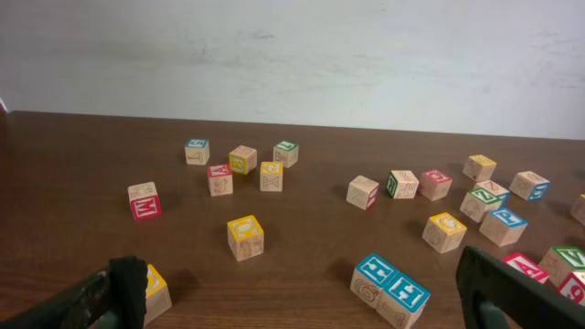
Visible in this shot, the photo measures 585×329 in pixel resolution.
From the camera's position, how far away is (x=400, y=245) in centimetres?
34.6

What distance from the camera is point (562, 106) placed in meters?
0.622

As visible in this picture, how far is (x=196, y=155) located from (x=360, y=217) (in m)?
0.264

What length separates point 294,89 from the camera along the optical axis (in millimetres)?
594

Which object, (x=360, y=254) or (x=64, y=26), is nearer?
(x=360, y=254)

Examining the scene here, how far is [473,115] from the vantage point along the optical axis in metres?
0.629

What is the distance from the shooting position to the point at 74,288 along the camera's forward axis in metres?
0.069

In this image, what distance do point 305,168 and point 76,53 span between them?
48.6cm

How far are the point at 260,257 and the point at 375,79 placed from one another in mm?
429

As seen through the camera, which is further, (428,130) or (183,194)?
(428,130)

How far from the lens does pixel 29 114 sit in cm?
60.1

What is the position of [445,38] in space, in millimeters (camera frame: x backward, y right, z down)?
(-550, 286, -237)

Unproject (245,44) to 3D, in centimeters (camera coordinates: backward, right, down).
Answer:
(-55.0, -8.8, -22.5)

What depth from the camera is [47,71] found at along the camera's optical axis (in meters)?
0.570

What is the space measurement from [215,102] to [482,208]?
0.497 metres

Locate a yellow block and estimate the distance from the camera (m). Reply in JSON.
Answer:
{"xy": [156, 291], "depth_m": 0.242}

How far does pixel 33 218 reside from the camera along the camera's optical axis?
34.8 cm

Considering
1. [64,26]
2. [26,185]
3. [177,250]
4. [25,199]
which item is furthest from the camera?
[64,26]
